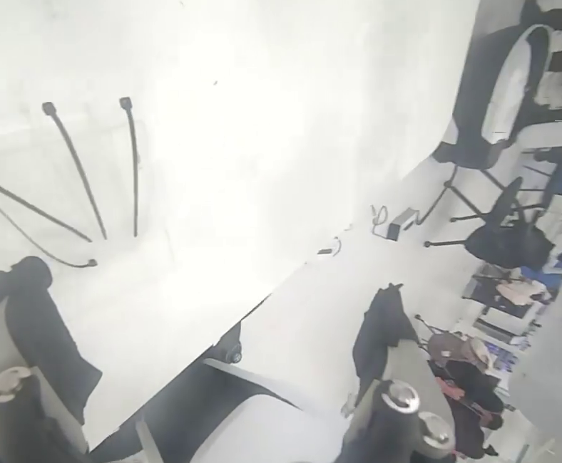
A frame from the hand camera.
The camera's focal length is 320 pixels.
Need to know the nearer one: the white table located at column 242, row 35 or the point at column 222, row 304.
a: the white table located at column 242, row 35 b: the point at column 222, row 304
a

What's the camera depth reading for the point at column 541, row 181?
a: 357.2 cm b: 223.9 cm
a

what is the distance from camera to the point at column 362, row 285 minus the distance to the point at column 327, row 156
a: 123.9 cm b: 559.3 cm c: 338.4 cm d: 204.8 cm
d

Determine the distance from the white table located at column 242, row 35 to the point at column 11, row 73.
a: 15.5 cm b: 26.9 cm c: 8.9 cm d: 5.1 cm
a

